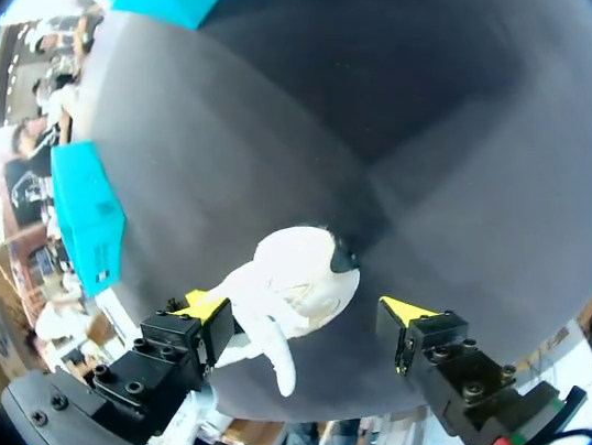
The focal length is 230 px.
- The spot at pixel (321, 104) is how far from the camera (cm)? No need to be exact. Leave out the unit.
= 19
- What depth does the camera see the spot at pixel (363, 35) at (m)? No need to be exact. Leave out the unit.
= 0.15
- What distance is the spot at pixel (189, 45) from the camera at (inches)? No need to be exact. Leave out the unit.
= 9
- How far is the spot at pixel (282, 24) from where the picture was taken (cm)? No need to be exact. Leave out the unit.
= 17
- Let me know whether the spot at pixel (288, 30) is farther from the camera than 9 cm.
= yes
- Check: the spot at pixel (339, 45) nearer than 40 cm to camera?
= yes
